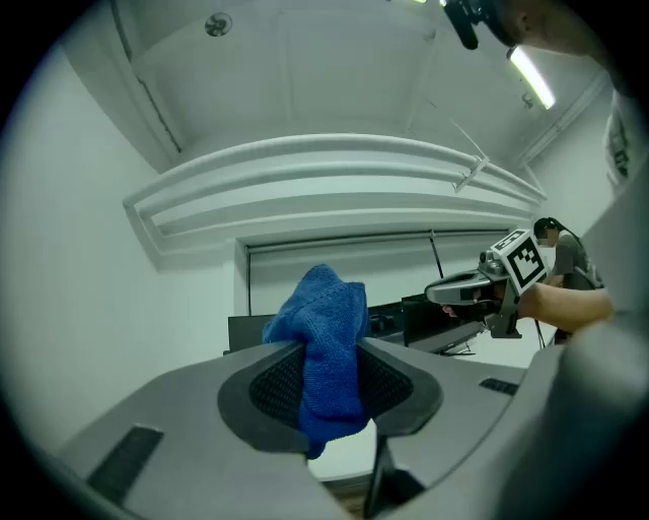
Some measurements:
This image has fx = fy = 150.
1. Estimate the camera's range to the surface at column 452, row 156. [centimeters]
75 centimeters
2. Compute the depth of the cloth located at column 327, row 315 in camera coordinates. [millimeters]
105 millimeters
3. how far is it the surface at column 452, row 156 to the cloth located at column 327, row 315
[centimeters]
132 centimeters
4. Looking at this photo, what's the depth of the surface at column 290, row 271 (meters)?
1.25 meters
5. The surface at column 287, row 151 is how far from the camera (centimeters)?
70 centimeters
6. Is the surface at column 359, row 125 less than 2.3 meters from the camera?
yep
